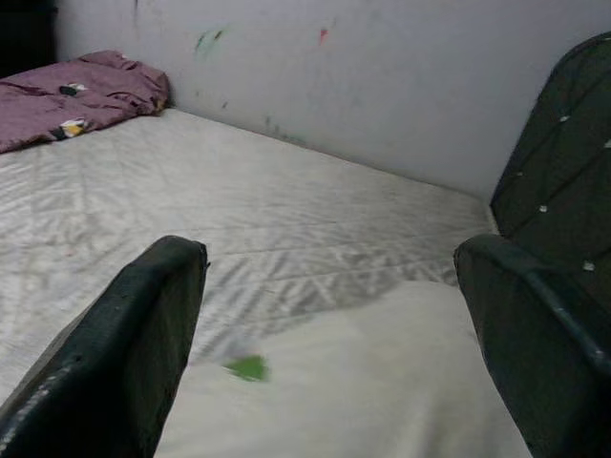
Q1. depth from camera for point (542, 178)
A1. about 35.2 inches

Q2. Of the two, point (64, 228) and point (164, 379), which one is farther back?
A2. point (64, 228)

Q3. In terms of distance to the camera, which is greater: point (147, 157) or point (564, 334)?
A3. point (147, 157)

